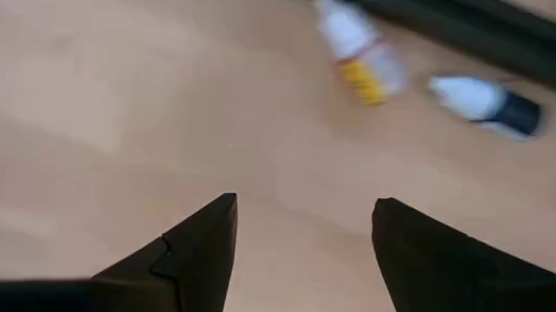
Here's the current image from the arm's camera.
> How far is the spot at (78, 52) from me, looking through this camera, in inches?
5.8 inches
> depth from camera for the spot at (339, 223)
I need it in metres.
0.177 metres
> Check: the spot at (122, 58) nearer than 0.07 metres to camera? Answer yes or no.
no
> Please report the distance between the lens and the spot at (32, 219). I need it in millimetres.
175 millimetres
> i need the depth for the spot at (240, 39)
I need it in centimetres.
14.6 centimetres
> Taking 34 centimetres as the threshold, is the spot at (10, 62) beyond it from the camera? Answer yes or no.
no
